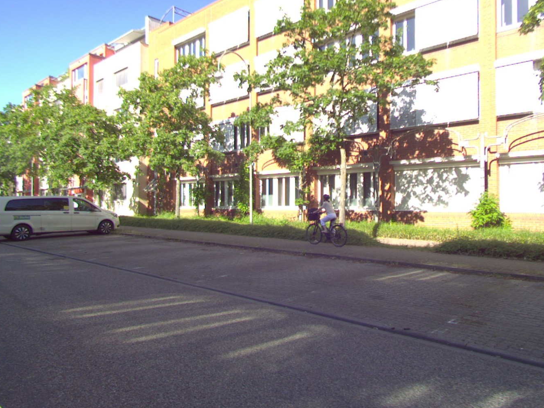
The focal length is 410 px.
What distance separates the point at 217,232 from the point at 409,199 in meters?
9.00

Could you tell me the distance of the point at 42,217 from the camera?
18464mm

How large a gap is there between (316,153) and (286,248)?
29.6ft

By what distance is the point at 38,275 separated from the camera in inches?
365

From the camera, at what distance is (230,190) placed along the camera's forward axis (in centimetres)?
2782

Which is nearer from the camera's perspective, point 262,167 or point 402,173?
point 402,173

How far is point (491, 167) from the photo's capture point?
15.4m

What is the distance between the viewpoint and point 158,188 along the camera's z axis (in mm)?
33152

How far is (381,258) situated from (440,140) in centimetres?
875

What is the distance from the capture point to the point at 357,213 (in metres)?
19.9

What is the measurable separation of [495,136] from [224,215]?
17433 mm

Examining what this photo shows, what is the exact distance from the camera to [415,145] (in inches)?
702

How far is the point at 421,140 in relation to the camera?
692 inches

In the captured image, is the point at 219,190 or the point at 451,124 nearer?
the point at 451,124

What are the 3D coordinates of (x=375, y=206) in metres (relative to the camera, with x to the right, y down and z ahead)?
(5.15, 0.11, 19.84)

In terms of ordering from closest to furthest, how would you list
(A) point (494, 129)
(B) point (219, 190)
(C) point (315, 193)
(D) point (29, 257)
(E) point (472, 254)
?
(E) point (472, 254) < (D) point (29, 257) < (A) point (494, 129) < (C) point (315, 193) < (B) point (219, 190)

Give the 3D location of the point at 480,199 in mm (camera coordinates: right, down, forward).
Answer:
(8484, -170, 15977)

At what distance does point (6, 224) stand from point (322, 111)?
1369 centimetres

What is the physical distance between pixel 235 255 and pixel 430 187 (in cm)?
991

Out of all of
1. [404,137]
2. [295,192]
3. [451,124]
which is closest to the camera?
[451,124]

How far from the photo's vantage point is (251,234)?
17.5m

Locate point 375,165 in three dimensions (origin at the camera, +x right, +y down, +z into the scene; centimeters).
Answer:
(472, -171, 1816)

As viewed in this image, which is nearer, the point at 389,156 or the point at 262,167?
the point at 389,156
